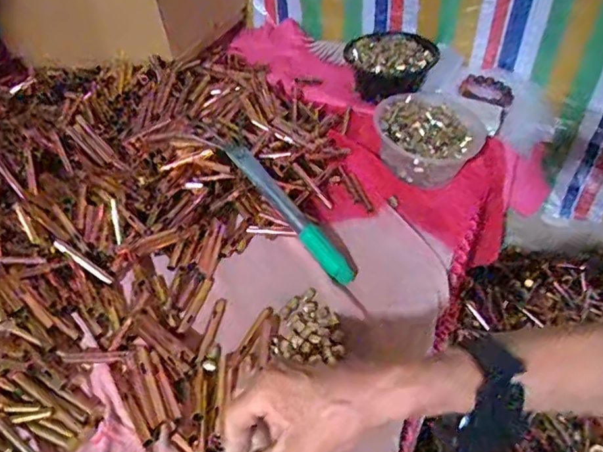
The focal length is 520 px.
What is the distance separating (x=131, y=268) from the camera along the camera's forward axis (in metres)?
0.642

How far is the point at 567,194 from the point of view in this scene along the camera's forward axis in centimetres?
108.3

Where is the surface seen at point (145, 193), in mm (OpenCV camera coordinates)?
(-211, -45, 698)

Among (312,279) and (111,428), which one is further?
(312,279)

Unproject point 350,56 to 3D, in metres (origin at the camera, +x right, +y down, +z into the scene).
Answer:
(0.088, -0.305, 0.931)

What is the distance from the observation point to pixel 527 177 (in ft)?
3.508

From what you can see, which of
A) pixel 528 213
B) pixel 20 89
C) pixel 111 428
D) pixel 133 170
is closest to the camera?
pixel 111 428

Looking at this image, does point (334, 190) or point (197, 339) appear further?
point (334, 190)

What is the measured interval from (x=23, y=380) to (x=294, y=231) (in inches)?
13.73

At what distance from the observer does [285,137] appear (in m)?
0.791

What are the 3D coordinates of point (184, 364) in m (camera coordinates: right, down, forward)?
(-0.121, 0.144, 0.540)

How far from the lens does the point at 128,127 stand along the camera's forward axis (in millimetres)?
814

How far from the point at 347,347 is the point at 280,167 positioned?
0.282 metres

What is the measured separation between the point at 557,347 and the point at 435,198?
15.66 inches

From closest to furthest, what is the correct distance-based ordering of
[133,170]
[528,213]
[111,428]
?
[111,428] < [133,170] < [528,213]

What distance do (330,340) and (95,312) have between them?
272 mm

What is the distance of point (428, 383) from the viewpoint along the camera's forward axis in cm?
38.4

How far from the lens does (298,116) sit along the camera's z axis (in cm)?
86.3

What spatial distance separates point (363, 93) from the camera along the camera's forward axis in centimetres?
94.5

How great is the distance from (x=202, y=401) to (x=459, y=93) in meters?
0.717

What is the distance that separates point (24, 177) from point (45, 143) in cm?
7.0

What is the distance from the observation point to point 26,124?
792 millimetres

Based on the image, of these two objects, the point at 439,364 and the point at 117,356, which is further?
the point at 117,356
